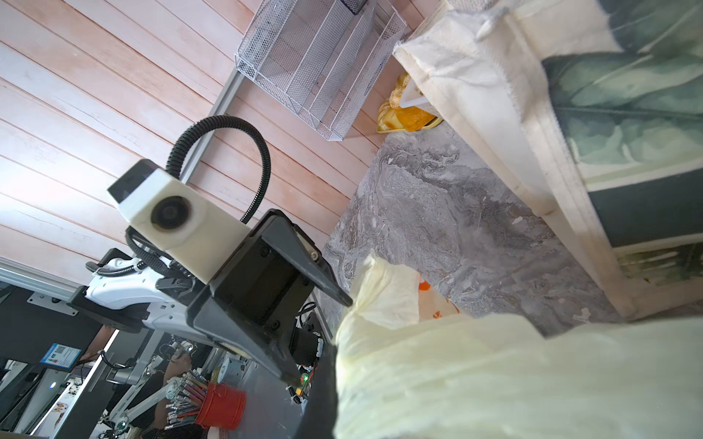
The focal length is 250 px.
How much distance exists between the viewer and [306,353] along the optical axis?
485mm

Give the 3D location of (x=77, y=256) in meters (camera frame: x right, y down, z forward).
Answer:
(-0.664, 0.100, 0.635)

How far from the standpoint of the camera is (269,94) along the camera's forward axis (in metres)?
0.690

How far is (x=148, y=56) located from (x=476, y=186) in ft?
2.548

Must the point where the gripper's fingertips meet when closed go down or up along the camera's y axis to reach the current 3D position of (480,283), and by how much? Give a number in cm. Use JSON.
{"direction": "down", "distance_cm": 3.1}

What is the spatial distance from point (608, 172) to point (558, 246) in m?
0.177

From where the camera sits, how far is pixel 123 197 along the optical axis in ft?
0.433

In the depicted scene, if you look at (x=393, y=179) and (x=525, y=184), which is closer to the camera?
(x=525, y=184)

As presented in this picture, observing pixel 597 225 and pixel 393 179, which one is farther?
pixel 393 179

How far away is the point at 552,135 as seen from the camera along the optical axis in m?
0.125

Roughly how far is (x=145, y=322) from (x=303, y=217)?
0.463 meters

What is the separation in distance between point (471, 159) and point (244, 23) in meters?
0.637

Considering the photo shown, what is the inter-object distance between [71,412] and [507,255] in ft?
3.539

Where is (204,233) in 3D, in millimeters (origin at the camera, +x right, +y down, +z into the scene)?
(-89, 12, 169)

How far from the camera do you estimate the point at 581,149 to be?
124 mm

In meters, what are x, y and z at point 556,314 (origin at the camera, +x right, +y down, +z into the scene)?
(0.217, 0.090, 0.239)

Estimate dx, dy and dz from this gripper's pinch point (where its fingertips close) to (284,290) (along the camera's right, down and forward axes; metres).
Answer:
(-0.040, 0.007, 0.107)

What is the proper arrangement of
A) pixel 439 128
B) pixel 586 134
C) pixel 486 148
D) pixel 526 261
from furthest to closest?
pixel 439 128 > pixel 526 261 > pixel 486 148 > pixel 586 134

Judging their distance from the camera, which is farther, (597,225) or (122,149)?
(122,149)

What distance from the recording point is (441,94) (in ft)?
0.666

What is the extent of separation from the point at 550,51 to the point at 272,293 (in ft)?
0.685

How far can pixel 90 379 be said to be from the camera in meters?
0.687

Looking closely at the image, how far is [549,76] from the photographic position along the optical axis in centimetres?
10.9

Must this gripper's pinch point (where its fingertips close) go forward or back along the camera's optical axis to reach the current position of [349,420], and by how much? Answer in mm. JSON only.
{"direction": "back", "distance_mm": 35}

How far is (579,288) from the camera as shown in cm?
23.5

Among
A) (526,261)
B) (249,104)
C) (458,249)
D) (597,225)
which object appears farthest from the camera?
(249,104)

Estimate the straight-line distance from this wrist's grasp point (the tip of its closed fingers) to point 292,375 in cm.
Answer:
4.6
